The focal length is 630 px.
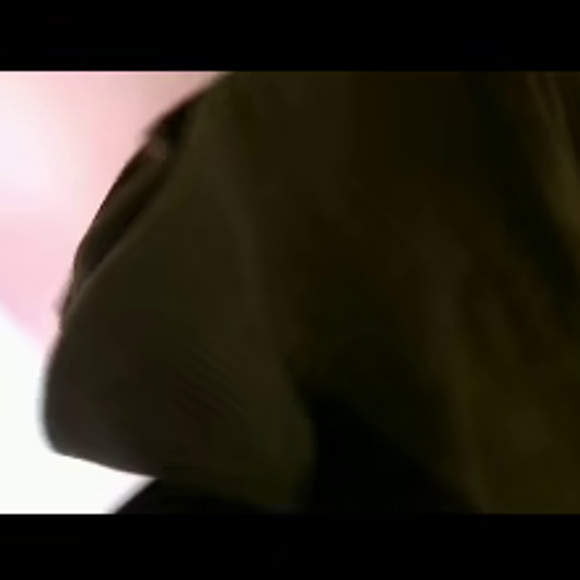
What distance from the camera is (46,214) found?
6.23 inches

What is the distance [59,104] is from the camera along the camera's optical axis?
0.530 feet

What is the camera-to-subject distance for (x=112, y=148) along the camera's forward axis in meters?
0.168

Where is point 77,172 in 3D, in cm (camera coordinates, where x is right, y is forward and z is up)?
(-5.5, 16.3, 3.0)

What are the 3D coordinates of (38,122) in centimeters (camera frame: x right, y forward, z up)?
(-6.3, 15.9, 4.2)

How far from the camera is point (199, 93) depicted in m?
0.182

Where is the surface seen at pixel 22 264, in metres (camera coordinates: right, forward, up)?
(-0.066, 0.155, 0.006)

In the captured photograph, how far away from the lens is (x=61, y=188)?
16.1 centimetres

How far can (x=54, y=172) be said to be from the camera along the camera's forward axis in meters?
0.160

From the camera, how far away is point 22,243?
0.155 m

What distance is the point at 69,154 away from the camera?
0.532ft

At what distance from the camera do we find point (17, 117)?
156 mm
